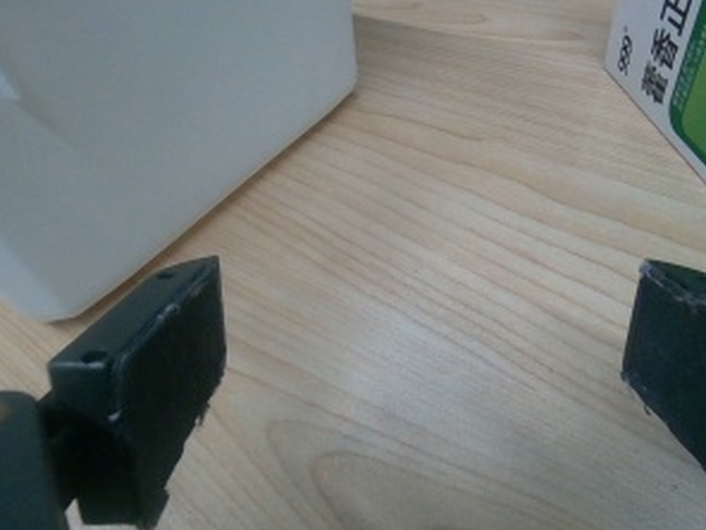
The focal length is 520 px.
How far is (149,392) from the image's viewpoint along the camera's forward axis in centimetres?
6.8

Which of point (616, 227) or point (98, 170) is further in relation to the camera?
point (616, 227)

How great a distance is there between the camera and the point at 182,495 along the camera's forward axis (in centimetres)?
12.1

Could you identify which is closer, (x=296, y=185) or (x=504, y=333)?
(x=504, y=333)

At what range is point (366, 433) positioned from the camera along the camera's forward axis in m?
0.125

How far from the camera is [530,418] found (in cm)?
12.2

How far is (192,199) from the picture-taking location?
169 millimetres

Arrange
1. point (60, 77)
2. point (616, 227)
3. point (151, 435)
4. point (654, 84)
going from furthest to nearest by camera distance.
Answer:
1. point (654, 84)
2. point (616, 227)
3. point (60, 77)
4. point (151, 435)

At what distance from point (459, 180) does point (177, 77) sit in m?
0.096

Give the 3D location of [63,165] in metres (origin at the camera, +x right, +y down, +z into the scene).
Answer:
(-0.071, -0.024, 0.129)

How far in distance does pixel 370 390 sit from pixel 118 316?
2.93 inches

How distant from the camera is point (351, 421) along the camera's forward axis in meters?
0.127

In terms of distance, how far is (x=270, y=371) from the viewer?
0.460 ft

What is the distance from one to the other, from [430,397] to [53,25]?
0.121 m

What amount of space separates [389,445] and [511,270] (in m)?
0.064

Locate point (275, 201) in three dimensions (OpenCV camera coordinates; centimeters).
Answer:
(-2.7, -2.3, 18.7)

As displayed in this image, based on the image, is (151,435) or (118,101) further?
(118,101)

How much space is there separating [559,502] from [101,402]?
0.094 meters

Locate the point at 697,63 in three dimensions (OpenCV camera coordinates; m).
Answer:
(0.109, -0.064, 0.158)

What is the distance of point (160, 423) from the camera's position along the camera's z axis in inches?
2.80

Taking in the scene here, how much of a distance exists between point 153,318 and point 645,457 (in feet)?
0.351

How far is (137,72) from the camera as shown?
5.33 inches

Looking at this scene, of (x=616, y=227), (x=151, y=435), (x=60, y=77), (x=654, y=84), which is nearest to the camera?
(x=151, y=435)
